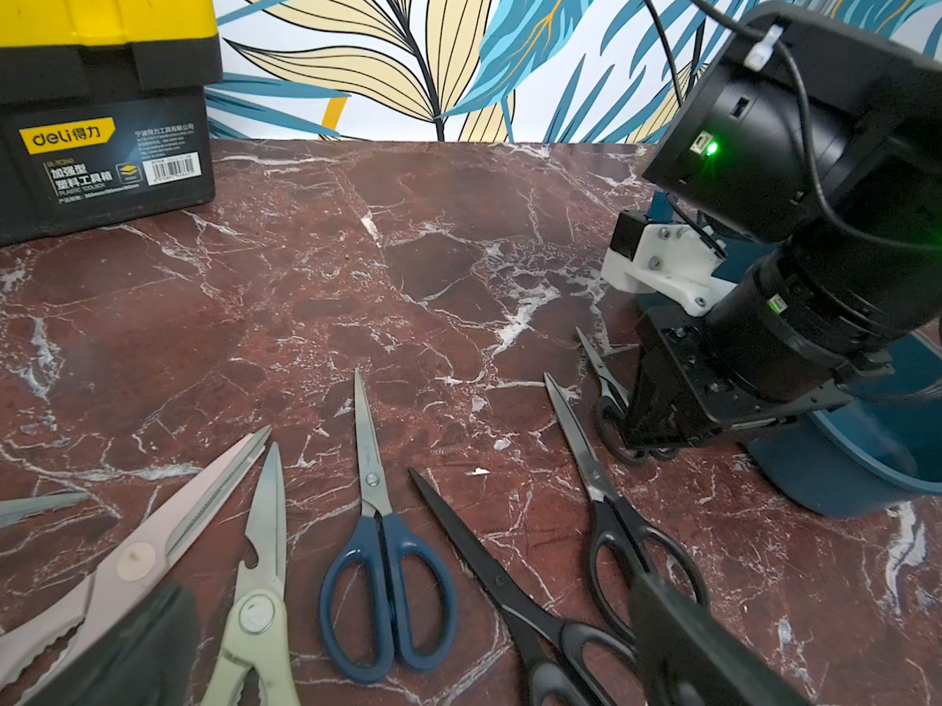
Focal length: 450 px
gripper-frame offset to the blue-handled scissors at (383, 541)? left: 1.5 centimetres / down: 11.1 centimetres / forward: 10.7 centimetres
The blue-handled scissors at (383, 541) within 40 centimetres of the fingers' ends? yes
